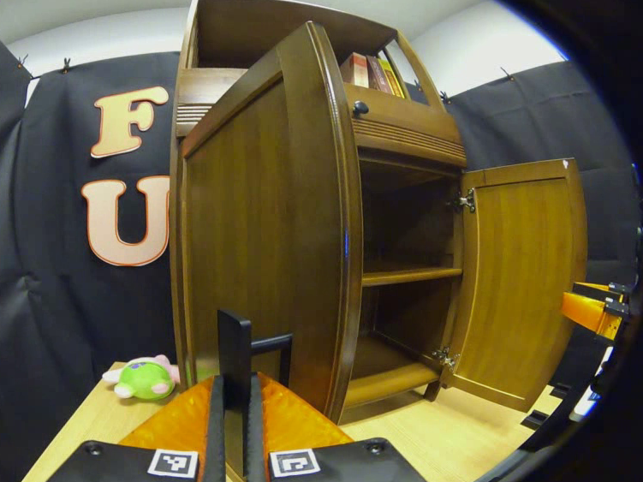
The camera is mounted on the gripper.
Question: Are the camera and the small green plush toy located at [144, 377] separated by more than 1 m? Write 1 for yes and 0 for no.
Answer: 0

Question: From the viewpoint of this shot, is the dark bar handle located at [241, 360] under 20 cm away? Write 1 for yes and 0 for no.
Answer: 1

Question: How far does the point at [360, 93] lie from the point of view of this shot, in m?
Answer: ~0.448 m

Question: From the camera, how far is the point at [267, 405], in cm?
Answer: ~9.5 cm

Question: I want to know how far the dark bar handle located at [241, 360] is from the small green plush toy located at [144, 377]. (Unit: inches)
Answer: ~27.1 in

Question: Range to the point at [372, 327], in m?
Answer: ~0.947 m

